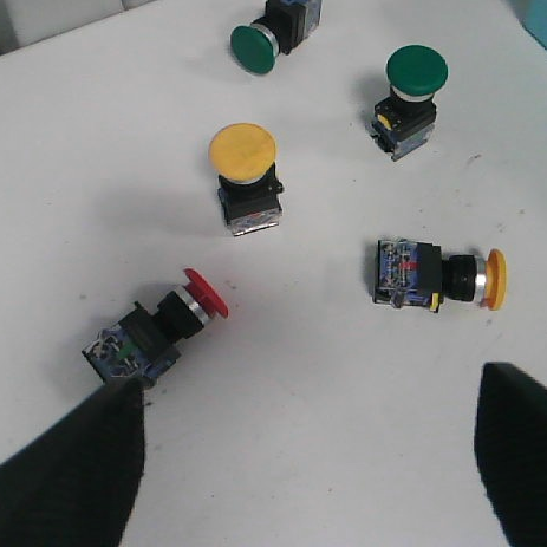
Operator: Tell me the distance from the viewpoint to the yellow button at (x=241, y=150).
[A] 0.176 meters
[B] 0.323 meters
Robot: [B]
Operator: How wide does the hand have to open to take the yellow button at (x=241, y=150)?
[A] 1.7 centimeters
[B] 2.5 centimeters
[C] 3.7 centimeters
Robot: [C]
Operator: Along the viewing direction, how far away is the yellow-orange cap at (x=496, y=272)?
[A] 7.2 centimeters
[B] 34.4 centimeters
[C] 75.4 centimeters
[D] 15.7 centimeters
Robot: [B]
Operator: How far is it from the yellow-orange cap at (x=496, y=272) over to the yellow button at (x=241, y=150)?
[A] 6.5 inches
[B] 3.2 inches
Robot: [A]
